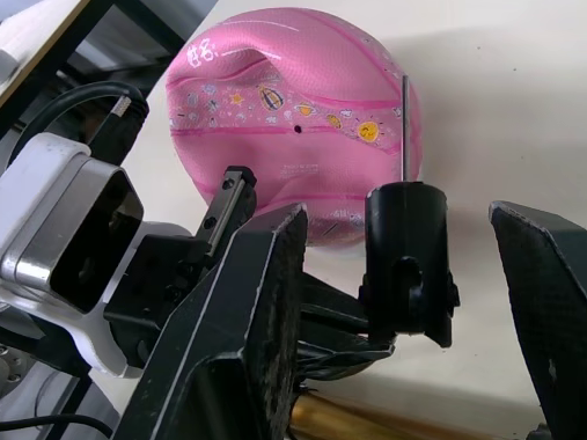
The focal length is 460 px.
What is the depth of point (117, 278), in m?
0.165
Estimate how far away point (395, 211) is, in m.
0.102
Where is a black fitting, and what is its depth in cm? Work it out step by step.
Pixel: (405, 256)
Opposite edges: (406, 332), (417, 182)
Size in the image = √((417 - 406)² + (332 - 182)²) = 150 px
Actual size ≈ 3.3 cm
Distance from the camera = focal length × actual size / size in the image = 460 × 3.3 / 150 = 10.1 cm
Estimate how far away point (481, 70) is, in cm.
34.7
